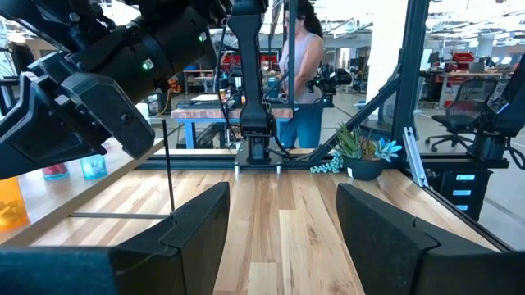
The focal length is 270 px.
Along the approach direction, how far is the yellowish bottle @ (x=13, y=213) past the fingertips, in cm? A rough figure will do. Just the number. 8
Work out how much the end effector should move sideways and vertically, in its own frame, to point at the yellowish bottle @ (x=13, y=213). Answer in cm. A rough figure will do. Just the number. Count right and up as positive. -20, -6
